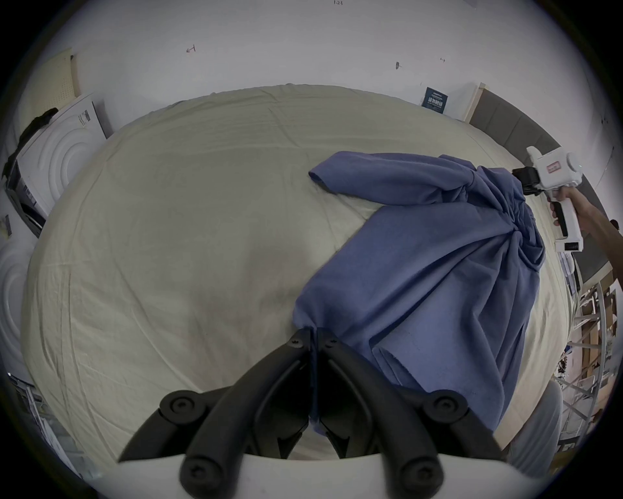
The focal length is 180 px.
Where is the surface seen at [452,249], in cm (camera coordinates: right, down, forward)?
(13.5, 0.0, 14.4)

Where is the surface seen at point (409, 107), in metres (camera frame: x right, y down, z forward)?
(0.385, -0.560, 0.513)

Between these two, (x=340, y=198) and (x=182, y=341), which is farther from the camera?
(x=340, y=198)

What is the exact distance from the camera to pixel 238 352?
10.3cm

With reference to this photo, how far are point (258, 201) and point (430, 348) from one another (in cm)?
19.3

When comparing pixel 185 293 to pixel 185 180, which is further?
pixel 185 180

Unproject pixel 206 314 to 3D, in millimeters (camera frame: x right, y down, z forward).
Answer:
(-75, 46, 113)

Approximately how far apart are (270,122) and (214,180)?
0.179m

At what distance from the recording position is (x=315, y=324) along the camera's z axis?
11.0 cm

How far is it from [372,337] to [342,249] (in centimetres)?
7.0

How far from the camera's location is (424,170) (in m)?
0.170

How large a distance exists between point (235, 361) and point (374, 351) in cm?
9.3

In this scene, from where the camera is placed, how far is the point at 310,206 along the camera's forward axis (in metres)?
0.168

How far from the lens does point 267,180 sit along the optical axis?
185 mm

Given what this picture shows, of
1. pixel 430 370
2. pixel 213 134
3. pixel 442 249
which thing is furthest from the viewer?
pixel 213 134

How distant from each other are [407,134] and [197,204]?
1.328 ft

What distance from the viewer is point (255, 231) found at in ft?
0.494

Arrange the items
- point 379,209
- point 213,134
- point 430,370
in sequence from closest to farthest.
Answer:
point 430,370, point 379,209, point 213,134

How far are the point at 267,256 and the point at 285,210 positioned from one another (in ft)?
0.162

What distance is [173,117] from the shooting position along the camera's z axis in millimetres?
346

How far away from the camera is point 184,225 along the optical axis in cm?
14.9

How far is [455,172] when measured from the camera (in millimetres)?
168
